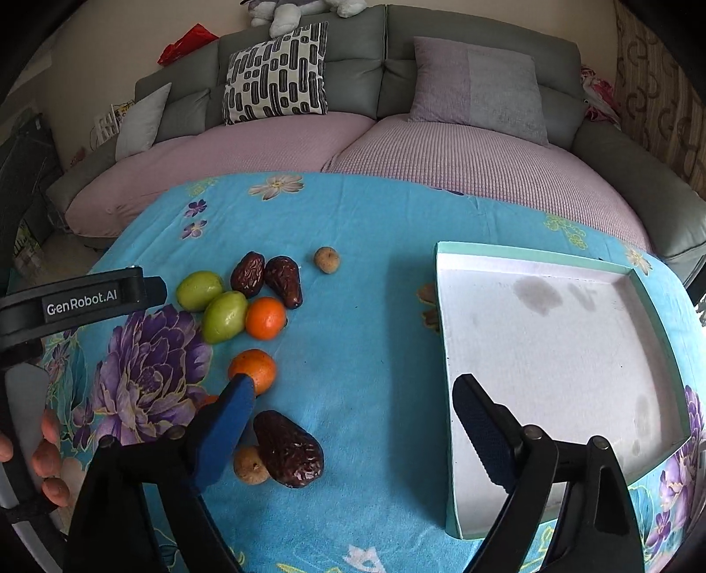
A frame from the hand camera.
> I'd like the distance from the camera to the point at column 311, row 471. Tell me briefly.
5.1 inches from the camera.
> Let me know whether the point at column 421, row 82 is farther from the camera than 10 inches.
Yes
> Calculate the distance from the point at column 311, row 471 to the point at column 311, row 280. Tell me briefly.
They're about 6.7 inches apart.
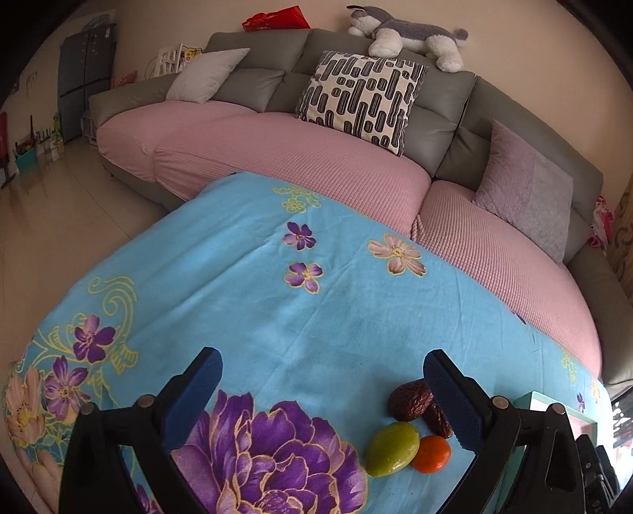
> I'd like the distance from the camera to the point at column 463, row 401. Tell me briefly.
2.7 inches from the camera.
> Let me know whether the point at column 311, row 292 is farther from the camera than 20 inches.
No
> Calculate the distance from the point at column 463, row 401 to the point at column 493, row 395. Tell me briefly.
They're about 9.0 inches apart.
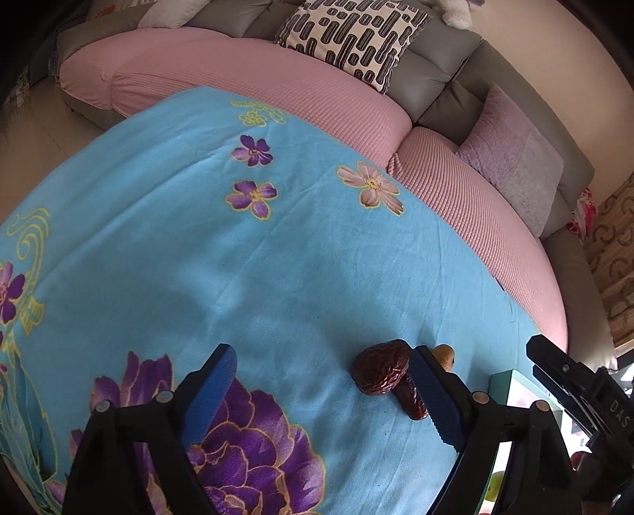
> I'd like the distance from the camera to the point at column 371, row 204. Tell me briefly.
9.5 inches from the camera.
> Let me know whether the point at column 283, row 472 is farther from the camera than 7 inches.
No
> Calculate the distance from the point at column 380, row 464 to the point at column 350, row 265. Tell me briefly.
They're about 6.2 inches apart.
